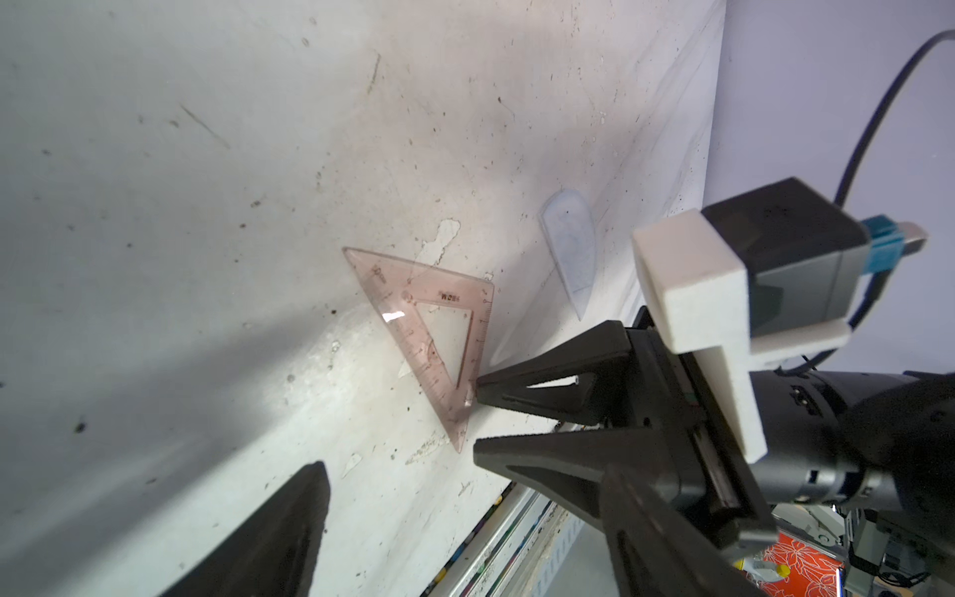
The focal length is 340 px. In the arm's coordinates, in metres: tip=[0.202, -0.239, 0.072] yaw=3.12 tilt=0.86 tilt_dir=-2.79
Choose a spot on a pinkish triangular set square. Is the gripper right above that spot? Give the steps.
Pinkish triangular set square: at (393, 288)
Going straight down, the gripper lands at: (363, 409)
Gap right in the picture ≈ 0.016 m
Gap up in the picture ≈ 0.044 m
Picture right, in the arm's axes = (cos(yaw), sin(yaw)) = (cos(3.12), sin(3.12)) = (-1.000, 0.022)
Picture up, in the arm's axes = (-sin(yaw), cos(yaw)) = (-0.022, -1.000)
Move = gap right × picture right + gap up × picture up = 0.016 × (-1.000, 0.022) + 0.044 × (-0.022, -1.000) = (-0.017, -0.044) m
Target = tip + move = (0.202, -0.239) + (-0.017, -0.044) = (0.185, -0.283) m
Distance to move = √((-0.017)² + (-0.044)²) = 0.047 m
Lined up (within 0.02 m)? 0.047 ≥ 0.02, so no
